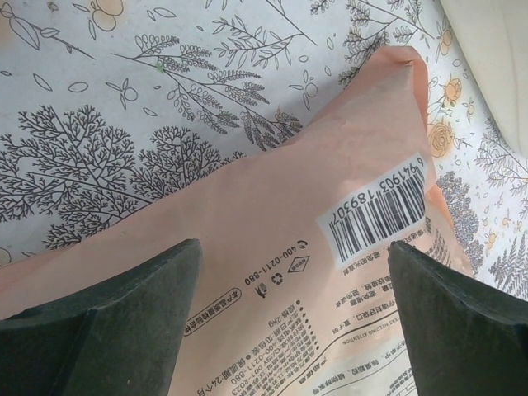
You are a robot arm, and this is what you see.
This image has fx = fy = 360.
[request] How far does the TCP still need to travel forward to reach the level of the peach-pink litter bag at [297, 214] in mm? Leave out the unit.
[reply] 16
